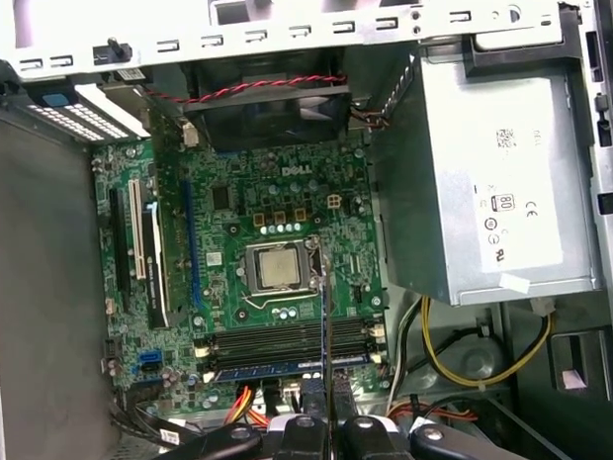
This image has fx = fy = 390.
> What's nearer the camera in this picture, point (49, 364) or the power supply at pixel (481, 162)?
That would be the power supply at pixel (481, 162).
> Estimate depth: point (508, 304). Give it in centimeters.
It's about 34cm away.
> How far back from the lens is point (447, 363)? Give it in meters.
I'd estimate 0.35m.
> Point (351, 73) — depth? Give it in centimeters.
The depth is 24cm.
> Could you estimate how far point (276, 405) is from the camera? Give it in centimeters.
Around 31cm.
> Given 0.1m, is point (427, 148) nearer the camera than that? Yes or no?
no
